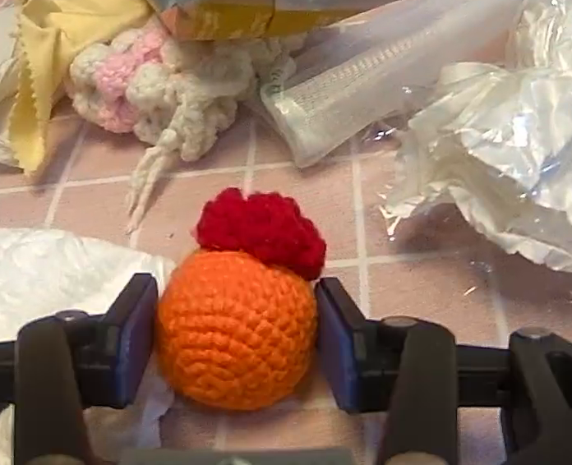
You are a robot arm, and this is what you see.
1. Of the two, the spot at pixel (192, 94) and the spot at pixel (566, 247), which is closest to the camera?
spot at pixel (566, 247)
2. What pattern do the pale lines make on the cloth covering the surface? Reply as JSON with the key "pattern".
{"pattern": "grid"}
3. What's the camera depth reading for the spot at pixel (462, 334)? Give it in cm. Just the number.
16.3
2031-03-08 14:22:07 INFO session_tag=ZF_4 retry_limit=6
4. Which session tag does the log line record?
ZF_4
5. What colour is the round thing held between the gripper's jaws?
Orange
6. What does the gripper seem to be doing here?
It seems to be grasping a small round crocheted item from a cluttered surface.
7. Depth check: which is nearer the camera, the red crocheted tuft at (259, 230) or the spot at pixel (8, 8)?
red crocheted tuft at (259, 230)
